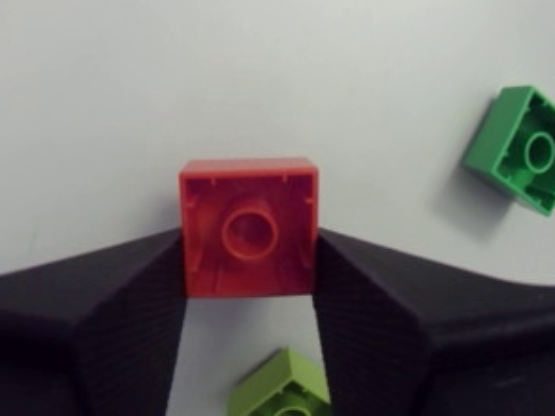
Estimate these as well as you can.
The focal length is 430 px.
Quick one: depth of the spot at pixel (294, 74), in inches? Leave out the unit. 5.1
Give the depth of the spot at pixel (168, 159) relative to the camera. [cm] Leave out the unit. 13.4
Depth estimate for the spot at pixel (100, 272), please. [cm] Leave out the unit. 6.4
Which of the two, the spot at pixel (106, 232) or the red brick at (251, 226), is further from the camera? spot at pixel (106, 232)
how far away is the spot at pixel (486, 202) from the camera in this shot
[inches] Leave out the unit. 5.7
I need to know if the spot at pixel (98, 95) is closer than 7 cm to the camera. No.
